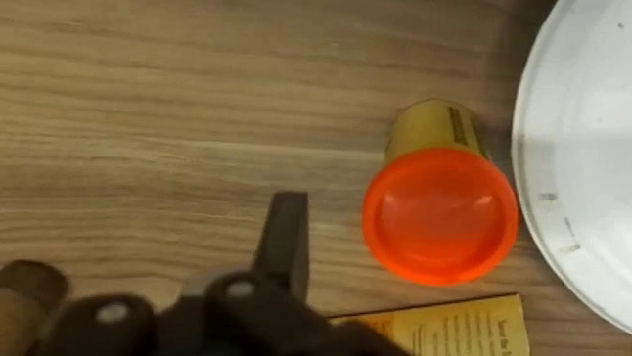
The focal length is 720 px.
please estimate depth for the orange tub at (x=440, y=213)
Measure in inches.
9.0
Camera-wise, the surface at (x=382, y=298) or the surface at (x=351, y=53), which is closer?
surface at (x=351, y=53)
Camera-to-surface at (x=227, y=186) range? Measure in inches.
12.0
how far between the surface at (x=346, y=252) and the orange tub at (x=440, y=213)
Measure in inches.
3.6
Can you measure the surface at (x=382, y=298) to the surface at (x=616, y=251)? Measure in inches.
4.1
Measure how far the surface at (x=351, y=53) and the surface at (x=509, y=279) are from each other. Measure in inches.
4.9
